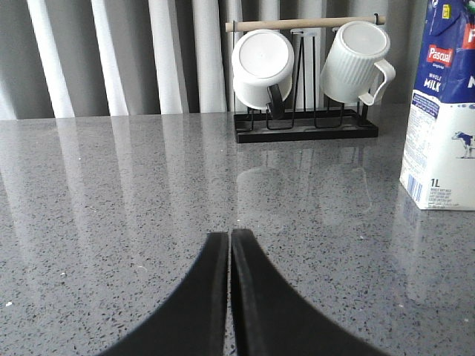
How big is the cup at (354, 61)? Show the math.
Physical span ≈ 9.8 cm
Edge pixels: (329, 52), (394, 77)
Span in pixels = √((394 - 329)² + (77 - 52)²) = 70 px
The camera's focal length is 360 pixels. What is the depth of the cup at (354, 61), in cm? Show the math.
Distance = focal length · physical span / span in pixels = 360 · 9.8 / 70 = 50.4 cm
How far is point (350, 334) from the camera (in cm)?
6.2
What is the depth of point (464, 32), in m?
0.289
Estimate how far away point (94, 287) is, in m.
0.276
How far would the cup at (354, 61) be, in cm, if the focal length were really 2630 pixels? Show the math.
Distance = focal length · physical span / span in pixels = 2630 · 9.8 / 70 = 368.2 cm
